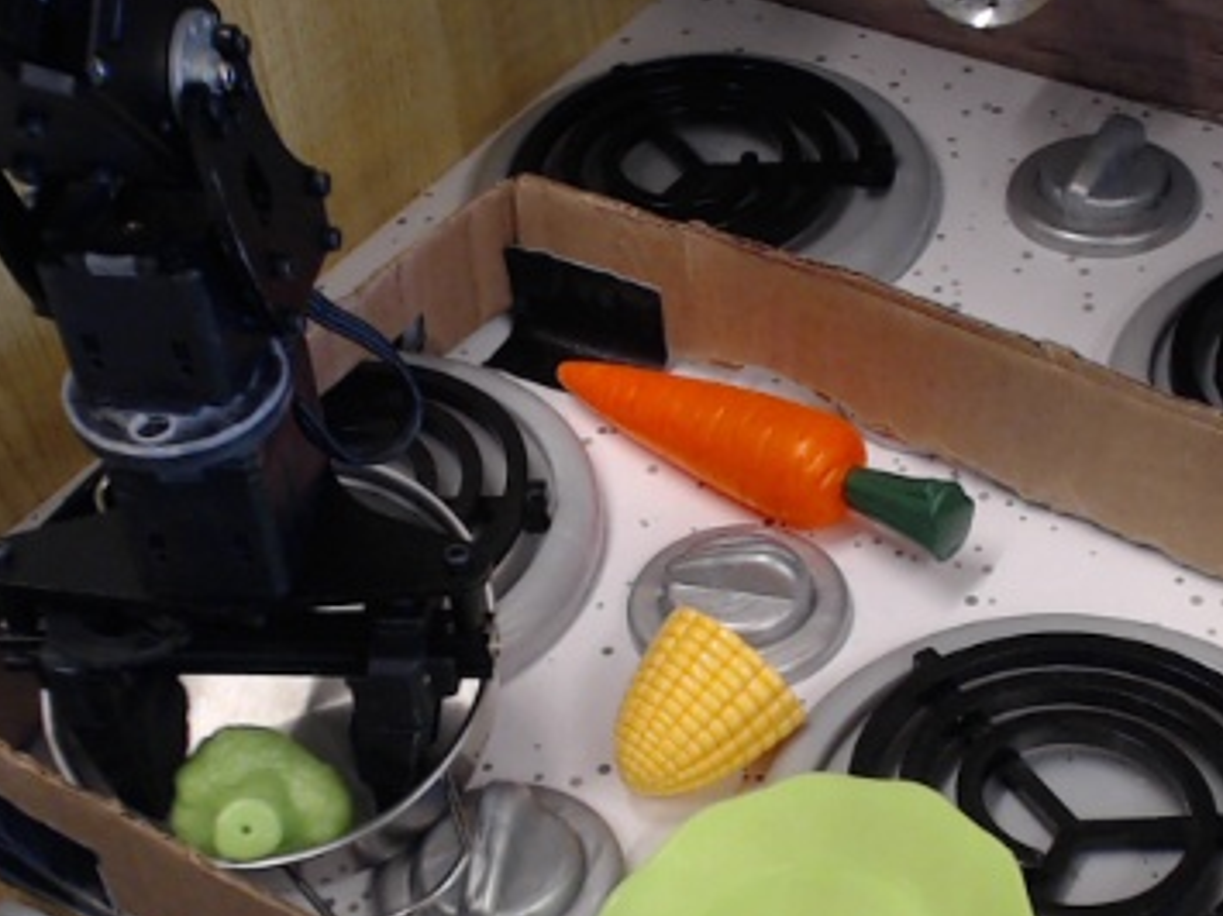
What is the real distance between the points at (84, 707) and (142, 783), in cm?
2.6
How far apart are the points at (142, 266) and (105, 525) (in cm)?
8.7
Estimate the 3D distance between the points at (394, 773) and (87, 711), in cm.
6.2
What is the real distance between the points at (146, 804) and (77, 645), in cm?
4.6
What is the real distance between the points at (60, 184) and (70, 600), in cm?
9.0
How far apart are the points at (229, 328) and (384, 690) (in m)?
0.08
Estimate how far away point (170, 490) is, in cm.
38.1
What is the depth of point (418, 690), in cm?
41.2
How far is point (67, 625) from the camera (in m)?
0.42
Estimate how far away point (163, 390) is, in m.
0.36
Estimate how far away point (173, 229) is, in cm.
35.1
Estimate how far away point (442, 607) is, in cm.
42.3
